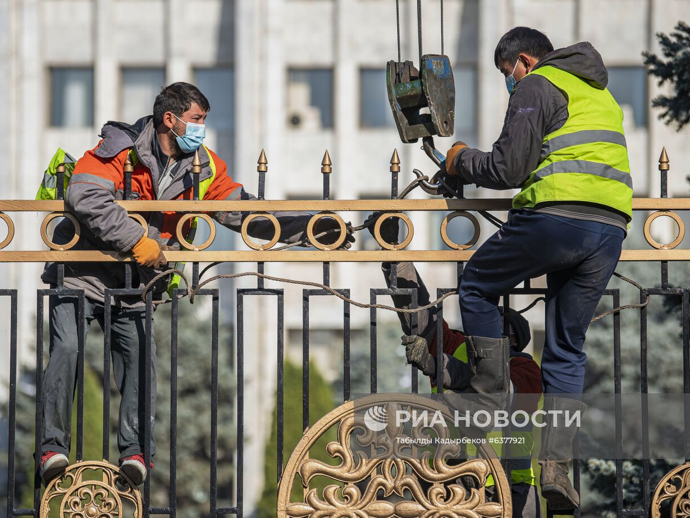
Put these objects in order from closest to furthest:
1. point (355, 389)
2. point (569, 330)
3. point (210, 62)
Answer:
point (569, 330) < point (355, 389) < point (210, 62)

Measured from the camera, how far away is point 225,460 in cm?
3804

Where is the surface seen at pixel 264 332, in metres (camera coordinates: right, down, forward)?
(-1.65, 1.51, 40.16)

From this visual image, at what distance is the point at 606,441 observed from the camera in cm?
2088

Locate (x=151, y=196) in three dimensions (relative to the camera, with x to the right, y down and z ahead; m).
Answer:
(-0.96, -0.31, 9.73)

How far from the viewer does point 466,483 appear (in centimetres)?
903

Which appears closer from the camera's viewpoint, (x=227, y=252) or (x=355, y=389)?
(x=227, y=252)

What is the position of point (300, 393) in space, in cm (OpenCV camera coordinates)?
(-79, 235, 3416)

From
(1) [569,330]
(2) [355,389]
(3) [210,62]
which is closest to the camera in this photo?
(1) [569,330]

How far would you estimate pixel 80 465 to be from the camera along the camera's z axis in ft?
29.4

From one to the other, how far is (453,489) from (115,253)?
192cm

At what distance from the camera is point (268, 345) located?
1584 inches

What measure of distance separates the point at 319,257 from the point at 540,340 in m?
29.2

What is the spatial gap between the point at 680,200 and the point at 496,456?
1473 millimetres

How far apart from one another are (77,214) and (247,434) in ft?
101

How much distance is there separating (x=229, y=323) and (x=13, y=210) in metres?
31.2

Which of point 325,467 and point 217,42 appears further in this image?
point 217,42

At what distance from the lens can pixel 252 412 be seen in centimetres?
4023

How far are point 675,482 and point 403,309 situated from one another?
2042mm

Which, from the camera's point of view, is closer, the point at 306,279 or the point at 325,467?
the point at 325,467

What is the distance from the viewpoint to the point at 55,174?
31.7 feet

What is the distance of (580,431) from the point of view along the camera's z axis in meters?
9.32

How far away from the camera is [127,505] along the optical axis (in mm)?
33611
